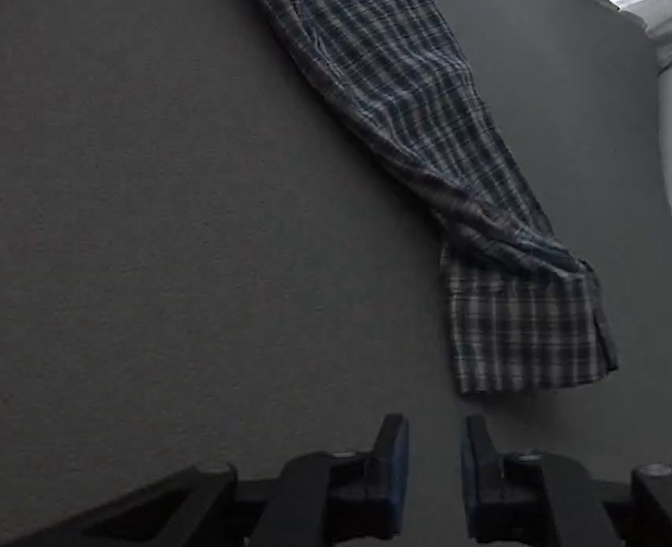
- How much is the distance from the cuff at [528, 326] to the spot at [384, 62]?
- 15.3 cm
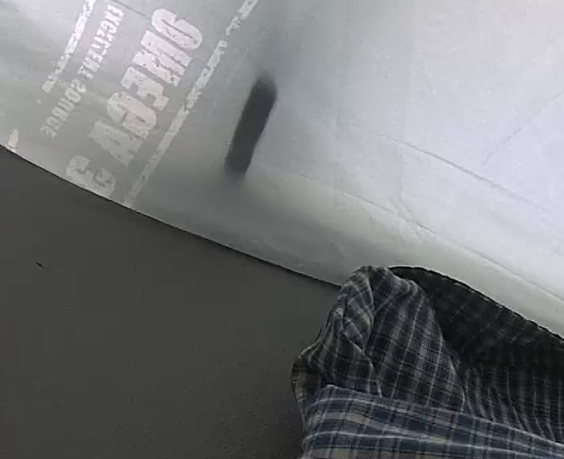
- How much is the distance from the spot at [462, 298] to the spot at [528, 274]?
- 7.7 cm
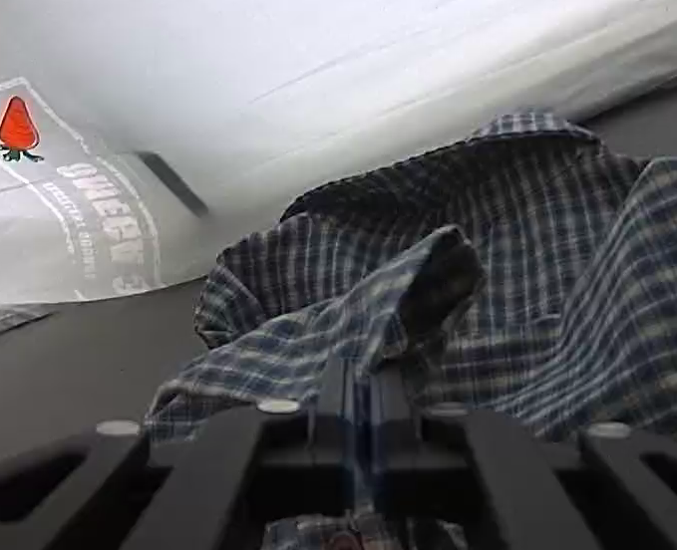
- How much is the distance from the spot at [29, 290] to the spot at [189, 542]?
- 56.1 cm
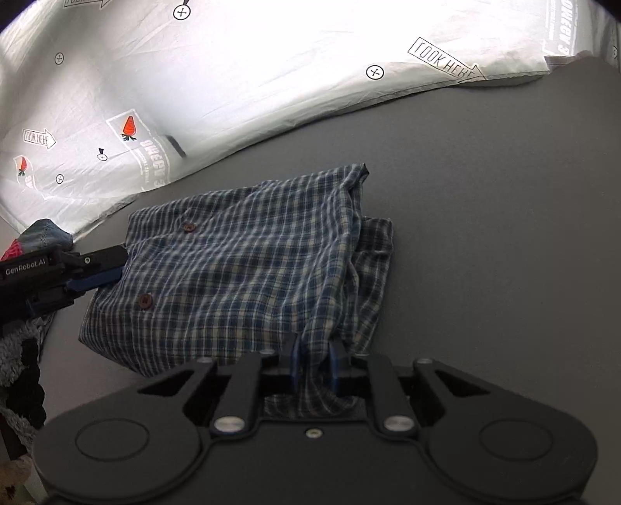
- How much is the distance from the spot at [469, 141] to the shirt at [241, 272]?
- 29.5 cm
